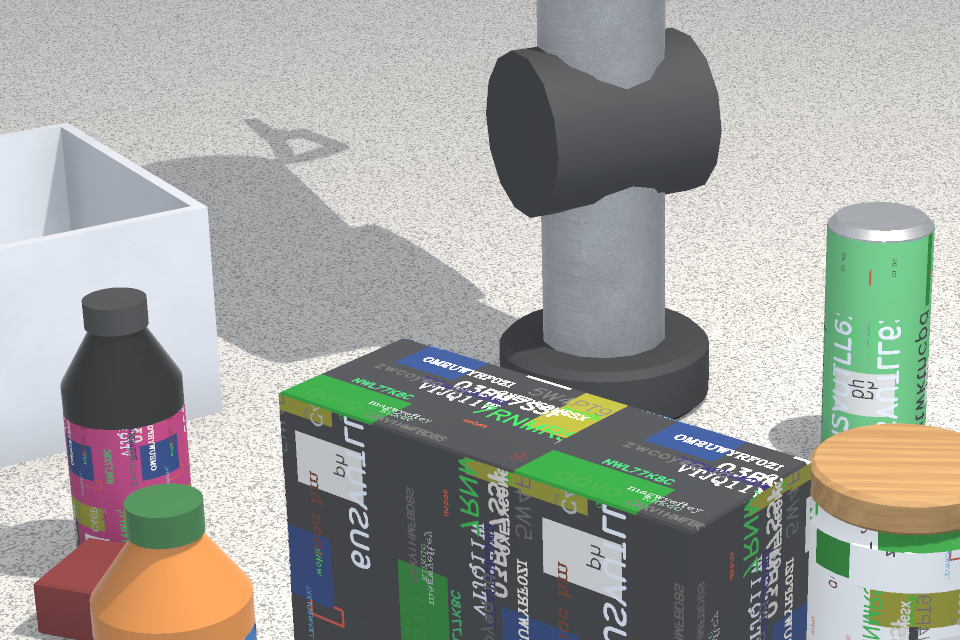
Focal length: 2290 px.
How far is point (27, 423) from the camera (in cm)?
121.3
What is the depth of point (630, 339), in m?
1.239
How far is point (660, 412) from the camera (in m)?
1.233
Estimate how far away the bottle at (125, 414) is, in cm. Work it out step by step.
Actual size ≈ 5.5 cm
Opposite edges: (64, 420), (184, 409)
Size in the image = sqrt((184 - 64)^2 + (420 - 409)^2) = 121 px
Depth = focal length * actual size / size in the image = 2290 * 5.5 / 121 = 104.1 cm
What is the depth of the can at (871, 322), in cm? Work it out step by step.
Actual size ≈ 5.2 cm
Opposite edges: (824, 321), (929, 324)
Size in the image = sqrt((929 - 824)^2 + (324 - 321)^2) = 105 px
Depth = focal length * actual size / size in the image = 2290 * 5.2 / 105 = 113.4 cm
